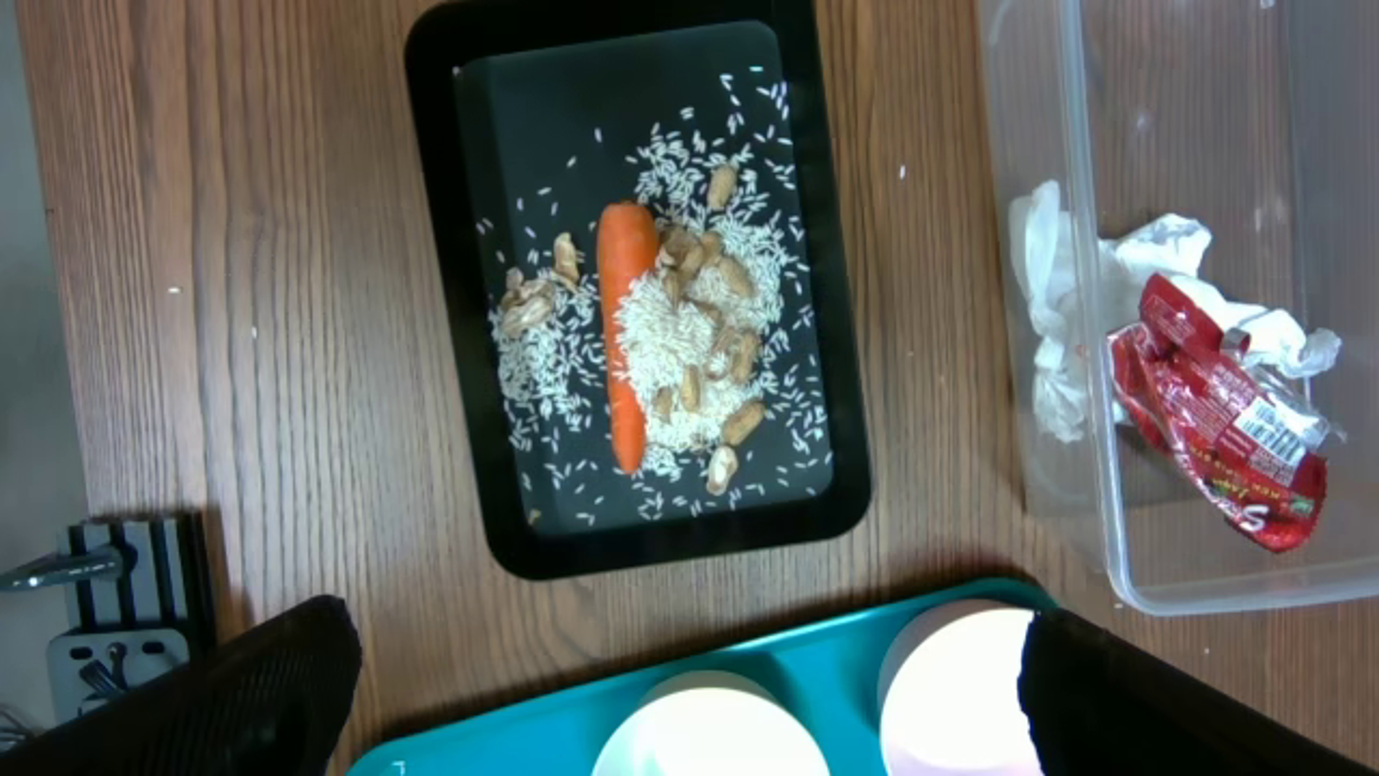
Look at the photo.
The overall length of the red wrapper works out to 0.117m.
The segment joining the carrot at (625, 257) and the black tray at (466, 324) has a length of 0.092m.
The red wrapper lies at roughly 0.304m from the camera.
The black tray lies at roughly 0.356m from the camera.
